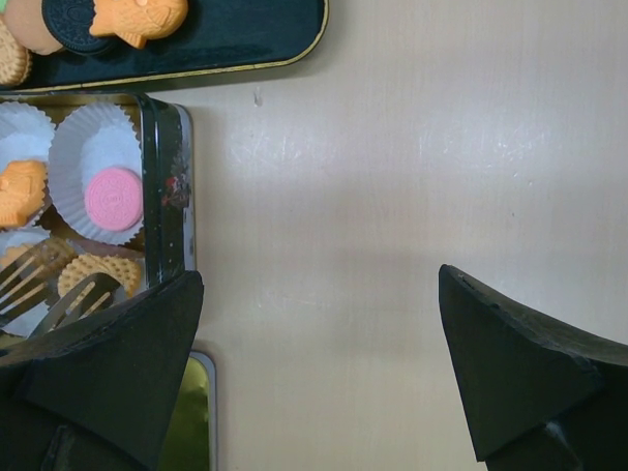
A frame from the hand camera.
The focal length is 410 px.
To grasp the tin @ (166, 181), the jaws have to slide left.
The left-right offset of the black tray @ (259, 16) with respect to the end effector is 4.2 cm to the left.
The fish-shaped cookie @ (140, 10) sits 21.8 cm from the gripper's fingertips.
Relative to the jaws, the side-to-side position of the dark round cookie @ (70, 16) is 16.3 cm to the left.
